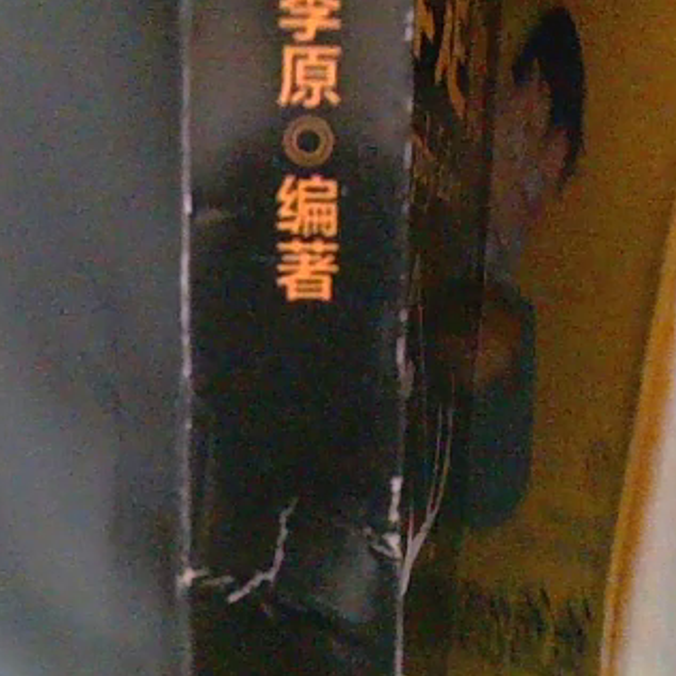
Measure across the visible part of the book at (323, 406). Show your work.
Actual span: about 1.3 cm
Opposite edges: (189, 405), (404, 408)
Span in pixels = sqrt((404 - 189)^2 + (408 - 405)^2) = 215 px
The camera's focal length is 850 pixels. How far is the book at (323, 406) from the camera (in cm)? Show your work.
Distance = focal length * actual span / span in pixels = 850 * 1.3 / 215 = 5.1 cm
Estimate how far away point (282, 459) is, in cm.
5.1
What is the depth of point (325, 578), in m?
0.05
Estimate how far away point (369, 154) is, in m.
0.05
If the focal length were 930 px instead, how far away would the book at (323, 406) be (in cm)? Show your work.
Distance = focal length * actual span / span in pixels = 930 * 1.3 / 215 = 5.6 cm
